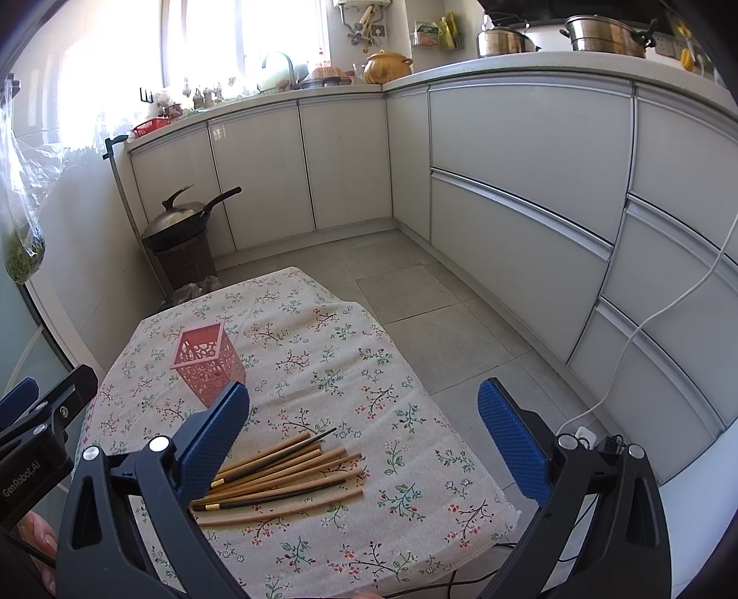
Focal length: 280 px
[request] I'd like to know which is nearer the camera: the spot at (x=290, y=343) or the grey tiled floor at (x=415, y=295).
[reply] spot at (x=290, y=343)
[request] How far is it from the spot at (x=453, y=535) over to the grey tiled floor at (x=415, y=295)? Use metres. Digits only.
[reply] 0.865
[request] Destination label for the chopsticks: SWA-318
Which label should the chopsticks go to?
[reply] SWA-318
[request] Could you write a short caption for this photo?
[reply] A robotic gripper reaches over a floral-covered table with chopsticks and a pink holder in a kitchen.
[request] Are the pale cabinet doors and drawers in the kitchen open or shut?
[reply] The cabinet doors and drawers are shut.
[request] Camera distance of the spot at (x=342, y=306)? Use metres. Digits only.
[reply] 0.551
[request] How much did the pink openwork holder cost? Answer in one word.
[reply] Unknown
